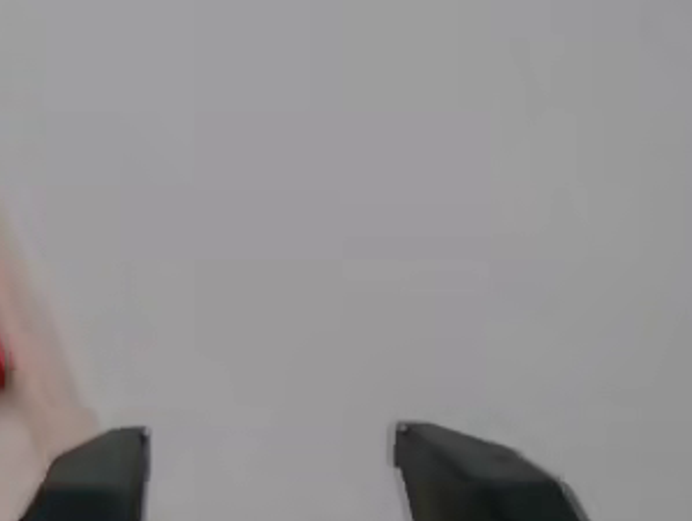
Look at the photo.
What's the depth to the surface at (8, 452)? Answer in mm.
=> 159 millimetres.
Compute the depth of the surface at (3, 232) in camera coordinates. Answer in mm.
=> 186 millimetres.
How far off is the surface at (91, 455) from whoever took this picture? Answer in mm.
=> 85 millimetres.
